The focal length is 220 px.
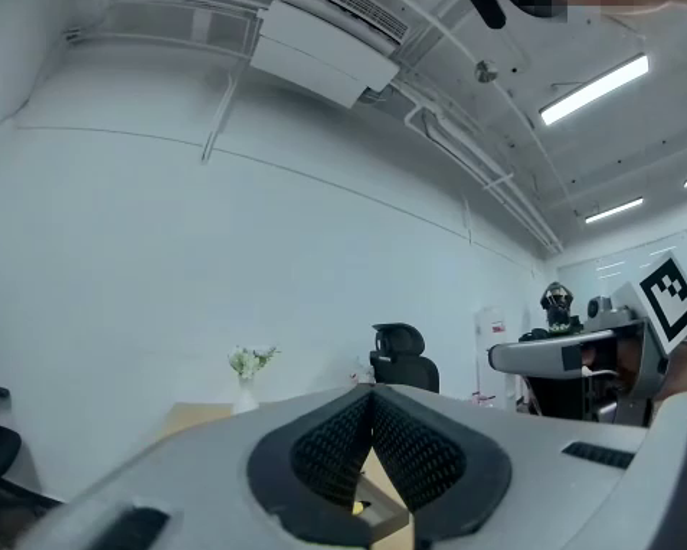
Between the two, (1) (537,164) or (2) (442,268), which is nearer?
(2) (442,268)

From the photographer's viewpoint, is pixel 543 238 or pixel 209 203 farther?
pixel 543 238

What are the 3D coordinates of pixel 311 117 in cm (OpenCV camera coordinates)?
(-28.9, -132.3, 159.4)

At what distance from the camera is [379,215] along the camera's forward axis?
166.8 centimetres

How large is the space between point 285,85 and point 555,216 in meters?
5.540

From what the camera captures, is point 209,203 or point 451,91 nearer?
point 209,203

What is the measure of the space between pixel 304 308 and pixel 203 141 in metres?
1.214

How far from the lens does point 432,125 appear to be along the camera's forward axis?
1.619m

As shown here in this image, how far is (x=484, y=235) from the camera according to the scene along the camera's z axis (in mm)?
2516

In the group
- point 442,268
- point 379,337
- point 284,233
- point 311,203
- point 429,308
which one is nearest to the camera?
point 379,337

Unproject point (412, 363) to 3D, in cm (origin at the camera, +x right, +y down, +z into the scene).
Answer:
(29.7, 39.0, 87.6)

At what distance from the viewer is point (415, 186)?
201.2cm

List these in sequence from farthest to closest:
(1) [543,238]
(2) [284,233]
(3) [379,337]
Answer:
(1) [543,238] > (2) [284,233] > (3) [379,337]

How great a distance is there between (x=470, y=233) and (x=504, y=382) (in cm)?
167.9

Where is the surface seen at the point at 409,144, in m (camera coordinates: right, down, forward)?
(0.730, -1.496, 2.179)

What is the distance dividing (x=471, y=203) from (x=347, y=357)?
2.594m

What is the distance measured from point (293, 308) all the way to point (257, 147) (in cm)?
108.7

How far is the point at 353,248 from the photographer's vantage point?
1.469 m

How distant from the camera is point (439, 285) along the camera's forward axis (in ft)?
5.961

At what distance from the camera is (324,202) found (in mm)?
1447

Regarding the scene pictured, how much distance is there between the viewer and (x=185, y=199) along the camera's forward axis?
102.4 centimetres

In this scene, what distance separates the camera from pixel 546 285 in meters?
3.718

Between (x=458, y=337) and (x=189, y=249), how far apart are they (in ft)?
6.939
